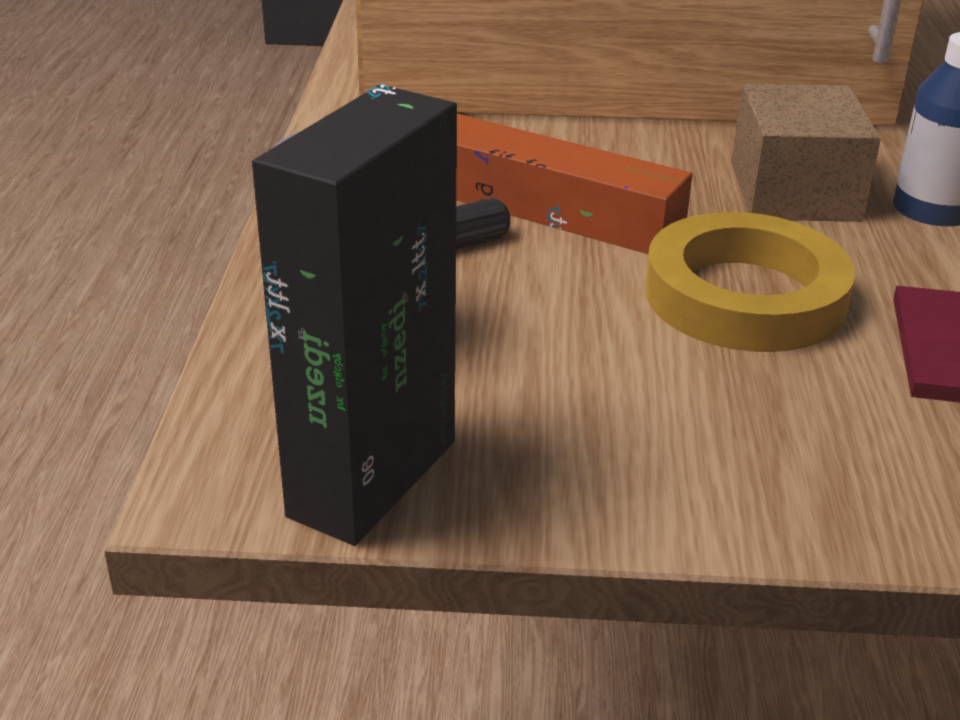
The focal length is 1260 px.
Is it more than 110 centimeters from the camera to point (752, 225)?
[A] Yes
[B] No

[B] No

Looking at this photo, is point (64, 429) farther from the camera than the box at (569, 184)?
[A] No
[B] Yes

[B] Yes

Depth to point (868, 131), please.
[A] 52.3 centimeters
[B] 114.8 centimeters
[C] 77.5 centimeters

[C] 77.5 centimeters

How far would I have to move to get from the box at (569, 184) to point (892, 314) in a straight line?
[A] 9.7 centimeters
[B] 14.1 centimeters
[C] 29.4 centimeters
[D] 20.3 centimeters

[D] 20.3 centimeters

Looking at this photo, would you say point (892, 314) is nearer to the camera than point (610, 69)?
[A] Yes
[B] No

[A] Yes

